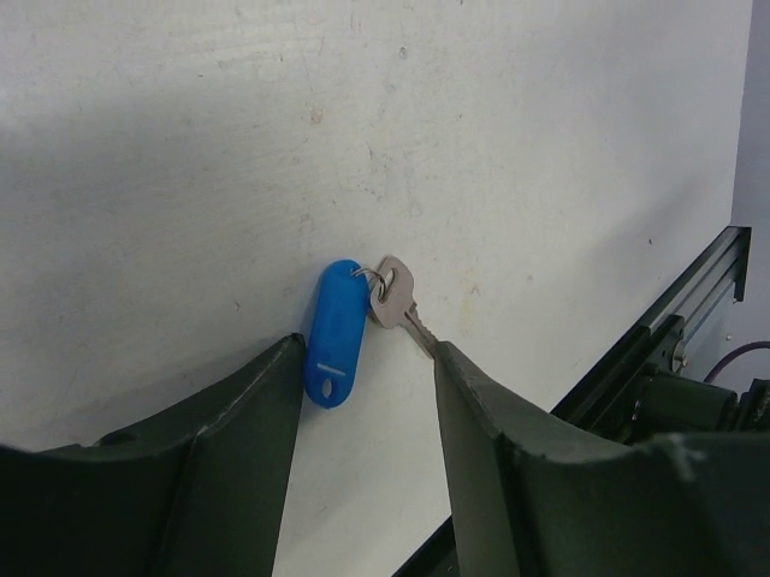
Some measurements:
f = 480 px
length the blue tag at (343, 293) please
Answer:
approximately 48 mm
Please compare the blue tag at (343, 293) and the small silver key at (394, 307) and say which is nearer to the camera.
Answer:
the blue tag
